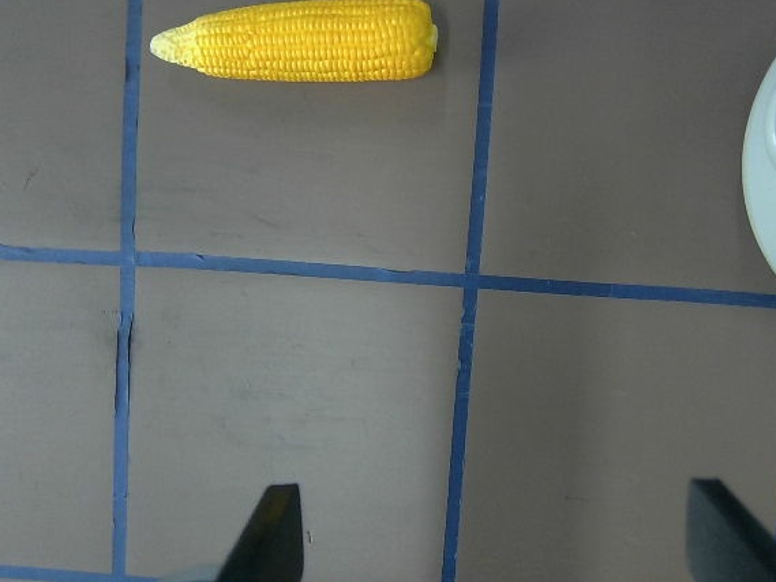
Give the straight-line distance between the corn and the tool tip.
Answer:
31.2 cm.
